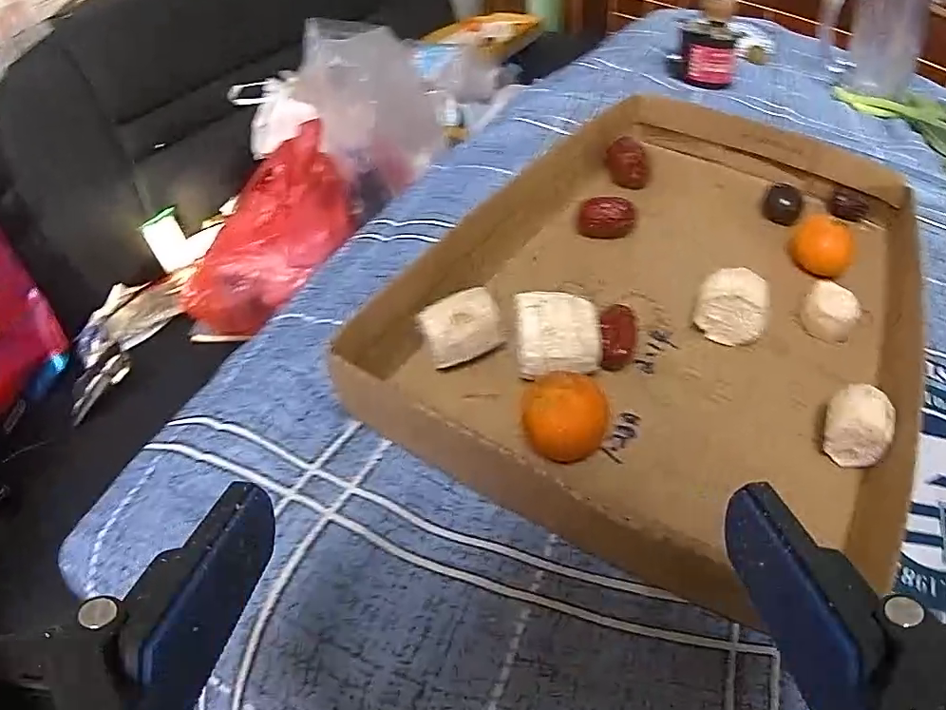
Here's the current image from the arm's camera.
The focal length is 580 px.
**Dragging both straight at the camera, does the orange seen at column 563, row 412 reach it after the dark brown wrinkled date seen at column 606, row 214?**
No.

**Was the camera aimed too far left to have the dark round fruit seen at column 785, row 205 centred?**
Yes.

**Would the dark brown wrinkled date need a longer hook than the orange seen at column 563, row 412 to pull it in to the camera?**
Yes.

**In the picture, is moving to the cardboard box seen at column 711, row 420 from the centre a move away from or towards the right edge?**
Towards.

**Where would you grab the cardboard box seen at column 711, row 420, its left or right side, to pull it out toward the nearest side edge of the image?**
Right.

